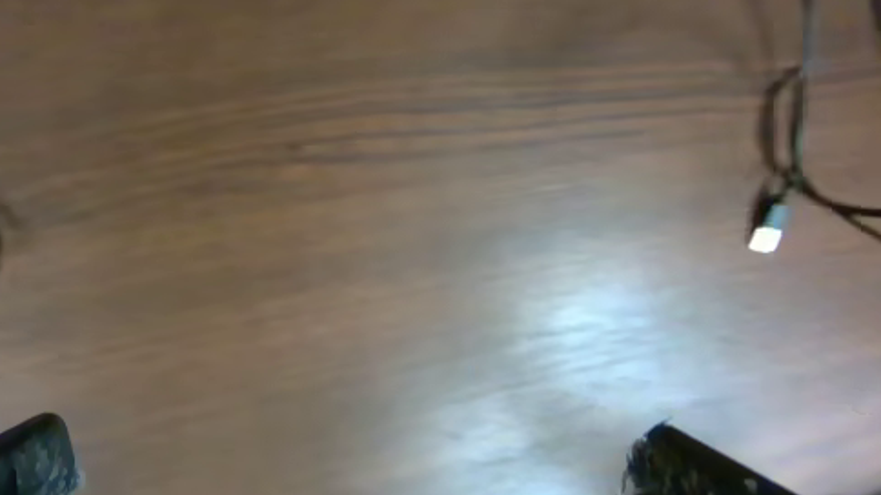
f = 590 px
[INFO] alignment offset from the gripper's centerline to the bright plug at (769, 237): Right by 25.4 centimetres / down by 8.7 centimetres.
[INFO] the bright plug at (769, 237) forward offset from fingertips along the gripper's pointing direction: 26.3 centimetres.
